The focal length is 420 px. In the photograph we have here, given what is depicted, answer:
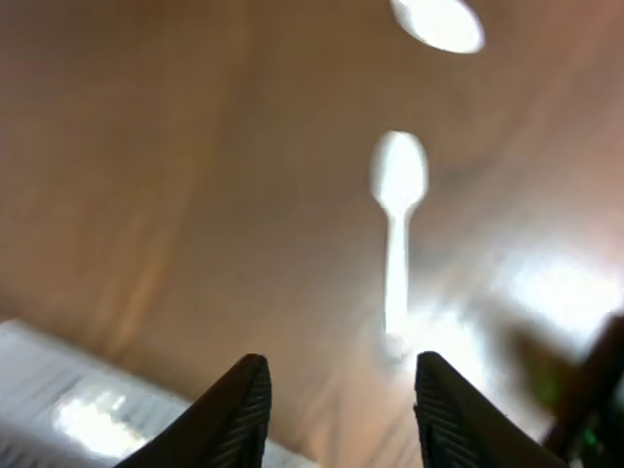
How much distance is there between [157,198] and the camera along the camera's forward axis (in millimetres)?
362

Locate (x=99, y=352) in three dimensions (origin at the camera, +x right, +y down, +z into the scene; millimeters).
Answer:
(-194, 109, 395)

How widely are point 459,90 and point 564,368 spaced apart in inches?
10.06

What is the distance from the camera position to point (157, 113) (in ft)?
1.143

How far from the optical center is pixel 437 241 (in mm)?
346

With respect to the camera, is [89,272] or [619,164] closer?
[619,164]

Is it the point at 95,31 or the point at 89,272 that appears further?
the point at 89,272

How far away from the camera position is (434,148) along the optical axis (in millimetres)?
332

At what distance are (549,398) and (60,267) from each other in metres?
0.449

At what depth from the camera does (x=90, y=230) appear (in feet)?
1.225

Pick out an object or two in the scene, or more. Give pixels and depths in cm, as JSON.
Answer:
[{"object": "green light", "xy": [596, 430], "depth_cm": 34.2}]

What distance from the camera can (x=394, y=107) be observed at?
32.9 centimetres

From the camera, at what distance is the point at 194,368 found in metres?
0.389

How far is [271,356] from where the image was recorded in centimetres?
38.0

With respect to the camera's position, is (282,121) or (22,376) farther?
(22,376)

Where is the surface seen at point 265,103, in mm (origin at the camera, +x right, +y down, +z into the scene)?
(-36, -104, 338)

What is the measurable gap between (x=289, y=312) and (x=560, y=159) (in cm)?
25.7

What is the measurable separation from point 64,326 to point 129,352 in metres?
0.063
